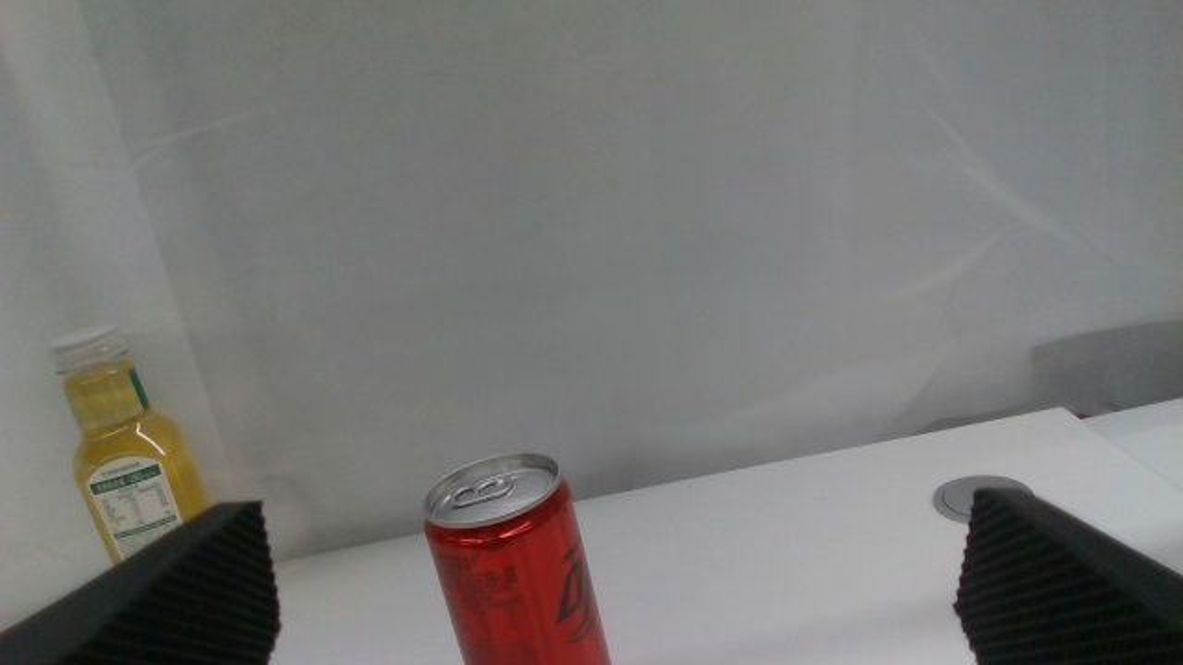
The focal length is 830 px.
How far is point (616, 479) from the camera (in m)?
0.64
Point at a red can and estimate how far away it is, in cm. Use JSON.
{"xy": [503, 529], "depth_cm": 29.3}
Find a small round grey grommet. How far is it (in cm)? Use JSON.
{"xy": [954, 492], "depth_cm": 52.8}
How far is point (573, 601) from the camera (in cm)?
31.2
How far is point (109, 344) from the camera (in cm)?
55.5
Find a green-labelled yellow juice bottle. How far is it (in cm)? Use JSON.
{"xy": [137, 479], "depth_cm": 53.9}
